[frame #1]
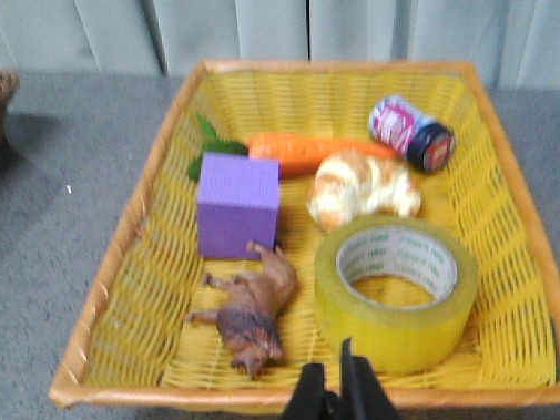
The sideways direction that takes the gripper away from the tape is left.
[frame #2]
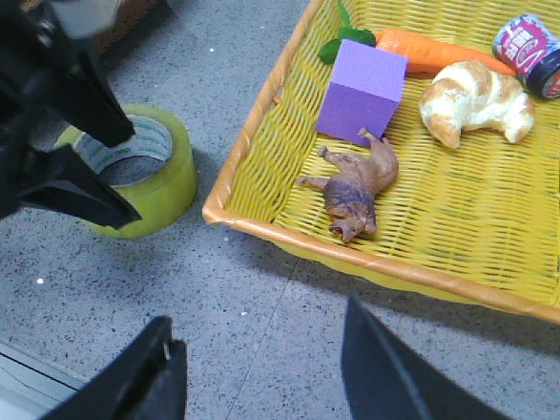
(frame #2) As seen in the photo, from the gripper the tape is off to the left.
